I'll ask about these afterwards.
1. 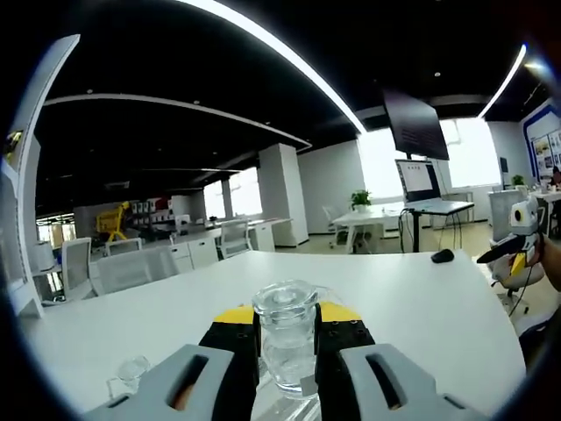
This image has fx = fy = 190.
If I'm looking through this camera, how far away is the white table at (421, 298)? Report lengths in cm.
32.9 centimeters

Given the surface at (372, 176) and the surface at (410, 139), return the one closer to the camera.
The surface at (410, 139)

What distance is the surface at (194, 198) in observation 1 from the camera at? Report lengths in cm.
602.2 centimeters

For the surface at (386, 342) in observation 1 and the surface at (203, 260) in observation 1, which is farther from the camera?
The surface at (203, 260) in observation 1

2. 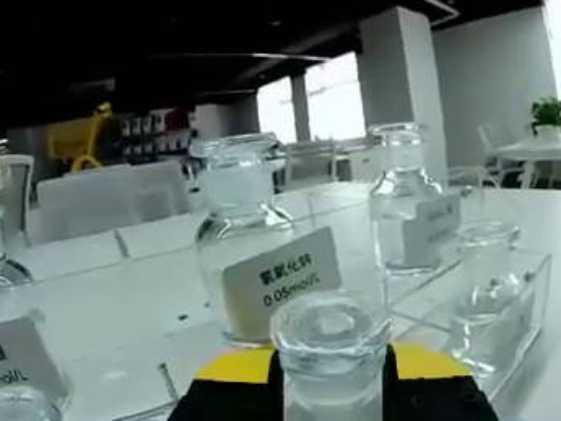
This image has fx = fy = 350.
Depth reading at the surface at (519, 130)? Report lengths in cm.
379.2 centimeters

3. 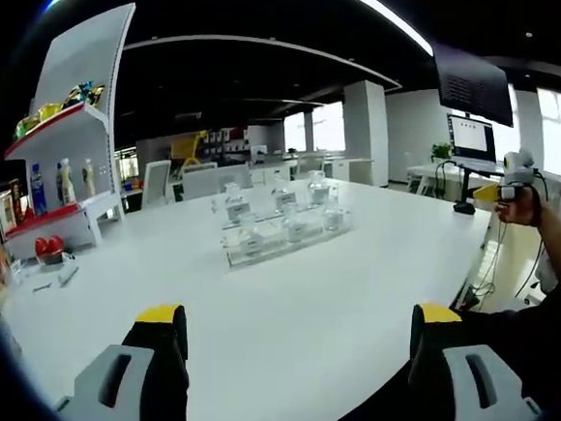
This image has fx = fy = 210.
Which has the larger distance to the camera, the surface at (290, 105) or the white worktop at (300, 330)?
The surface at (290, 105)

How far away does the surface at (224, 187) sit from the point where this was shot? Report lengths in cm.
128.5 centimeters

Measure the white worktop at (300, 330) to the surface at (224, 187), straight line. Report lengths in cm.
116.0 centimeters

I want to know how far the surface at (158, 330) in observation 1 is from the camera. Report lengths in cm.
32.0 centimeters

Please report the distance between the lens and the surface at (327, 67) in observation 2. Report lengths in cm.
529.2 centimeters

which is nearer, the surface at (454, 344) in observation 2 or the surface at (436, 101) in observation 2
The surface at (454, 344) in observation 2

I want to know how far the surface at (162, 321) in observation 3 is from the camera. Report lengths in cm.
7.9 centimeters

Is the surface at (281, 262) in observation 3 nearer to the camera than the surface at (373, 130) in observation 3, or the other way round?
The surface at (281, 262) in observation 3

